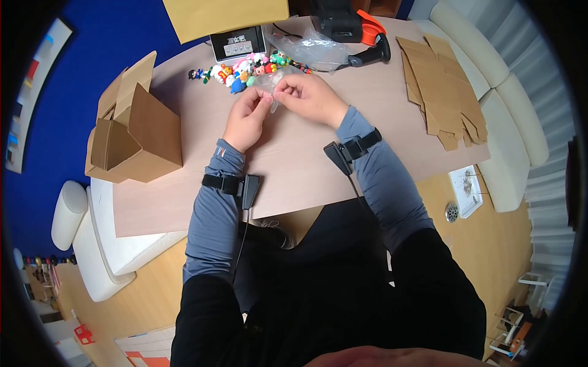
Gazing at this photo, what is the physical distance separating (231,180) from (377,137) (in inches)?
10.95

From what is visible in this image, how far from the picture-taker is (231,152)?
32.7cm

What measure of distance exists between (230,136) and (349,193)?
0.875 ft

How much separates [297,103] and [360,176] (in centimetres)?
17.9

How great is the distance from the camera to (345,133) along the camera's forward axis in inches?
12.48

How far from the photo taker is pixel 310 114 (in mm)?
312

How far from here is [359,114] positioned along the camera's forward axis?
1.029 ft

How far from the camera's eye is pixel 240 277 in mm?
505

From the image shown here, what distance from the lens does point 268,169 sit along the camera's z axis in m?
0.40

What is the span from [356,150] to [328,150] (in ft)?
0.20

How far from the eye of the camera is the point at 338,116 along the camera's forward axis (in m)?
0.31

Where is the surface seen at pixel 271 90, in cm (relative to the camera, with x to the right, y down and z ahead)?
(-4.2, -17.8, 32.8)

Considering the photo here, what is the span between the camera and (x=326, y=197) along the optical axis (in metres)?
0.39

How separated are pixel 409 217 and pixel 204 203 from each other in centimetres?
37.9

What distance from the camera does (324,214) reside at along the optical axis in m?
0.61

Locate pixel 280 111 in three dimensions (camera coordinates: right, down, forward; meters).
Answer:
(-0.029, -0.164, 0.408)

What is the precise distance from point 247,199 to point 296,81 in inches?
9.46

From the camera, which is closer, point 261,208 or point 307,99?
point 307,99

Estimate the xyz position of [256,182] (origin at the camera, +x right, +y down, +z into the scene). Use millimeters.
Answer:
(-72, -2, 362)
